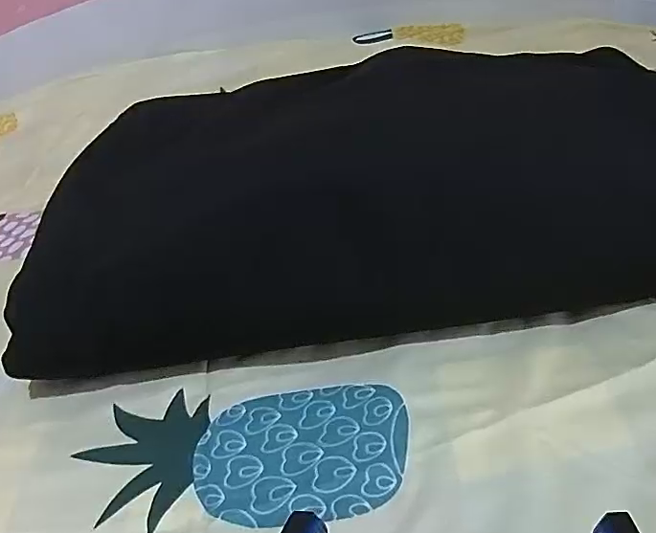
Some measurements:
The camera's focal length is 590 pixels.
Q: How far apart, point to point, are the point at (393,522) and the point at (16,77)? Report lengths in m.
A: 1.054
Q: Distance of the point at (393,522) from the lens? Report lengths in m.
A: 0.224
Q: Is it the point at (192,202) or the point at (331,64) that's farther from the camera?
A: point at (331,64)
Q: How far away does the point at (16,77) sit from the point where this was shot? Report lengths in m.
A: 0.945
